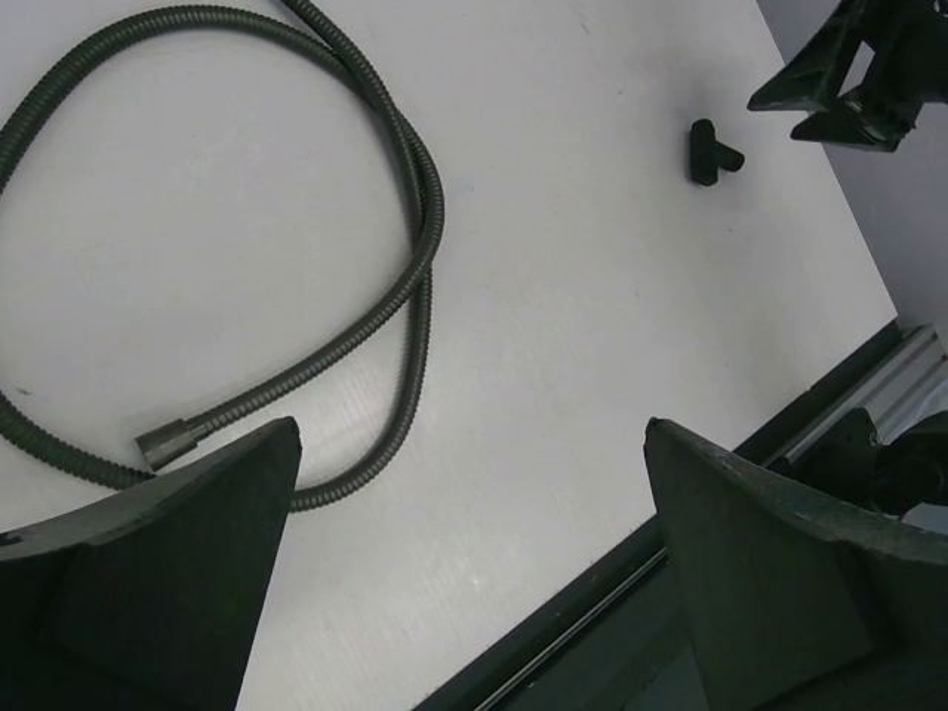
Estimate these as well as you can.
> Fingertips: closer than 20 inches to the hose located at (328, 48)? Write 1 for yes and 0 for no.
1
